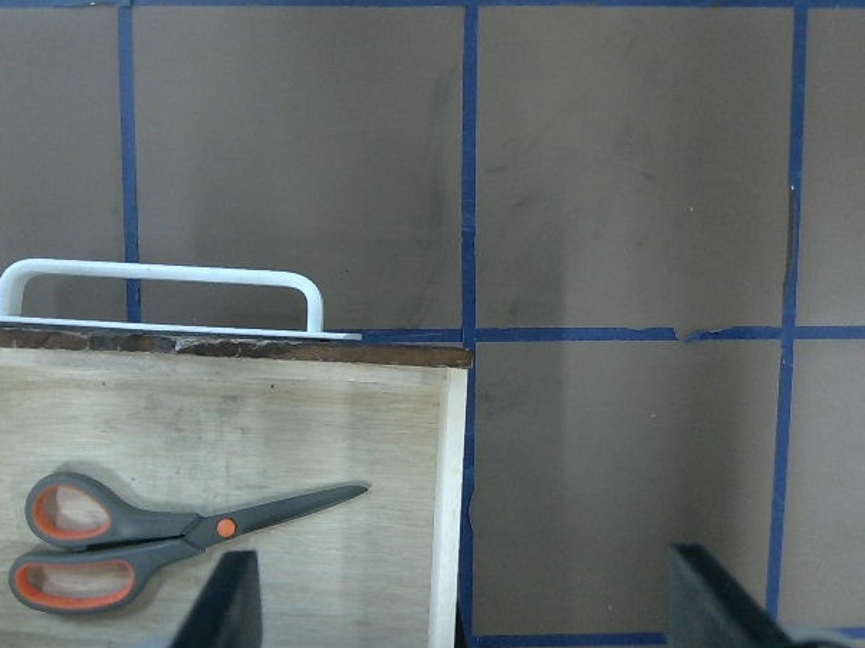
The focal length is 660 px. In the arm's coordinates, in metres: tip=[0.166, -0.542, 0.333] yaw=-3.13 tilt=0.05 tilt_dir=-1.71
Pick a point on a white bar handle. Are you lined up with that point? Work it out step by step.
White bar handle: at (10, 288)
Where the gripper would land: (427, 402)
Error right in the picture ≈ -0.215 m
Error up in the picture ≈ 0.069 m
Picture right, in the arm's axes = (cos(yaw), sin(yaw)) = (cos(-3.13), sin(-3.13)) = (-1.000, -0.012)
Picture up, in the arm's axes = (-sin(yaw), cos(yaw)) = (0.012, -1.000)
Move = error right * picture right + error up * picture up = -0.215 * (-1.000, -0.012) + 0.069 * (0.012, -1.000) = (0.216, -0.066) m
New position = tip + move = (0.166, -0.542) + (0.216, -0.066) = (0.382, -0.608) m
Distance to move = sqrt(0.216^2 + (-0.066)^2) = 0.226 m
Lined up (within 0.02 m)? 0.226 >= 0.02, so no
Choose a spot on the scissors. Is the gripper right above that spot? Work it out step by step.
Scissors: at (115, 542)
Where the gripper would land: (427, 402)
Error right in the picture ≈ -0.177 m
Error up in the picture ≈ -0.074 m
Picture right, in the arm's axes = (cos(yaw), sin(yaw)) = (cos(-3.13), sin(-3.13)) = (-1.000, -0.012)
Picture up, in the arm's axes = (-sin(yaw), cos(yaw)) = (0.012, -1.000)
Move = error right * picture right + error up * picture up = -0.177 * (-1.000, -0.012) + (-0.074) * (0.012, -1.000) = (0.176, 0.076) m
New position = tip + move = (0.166, -0.542) + (0.176, 0.076) = (0.342, -0.466) m
Distance to move = sqrt(0.176^2 + 0.076^2) = 0.192 m
Lined up (within 0.02 m)? 0.192 >= 0.02, so no
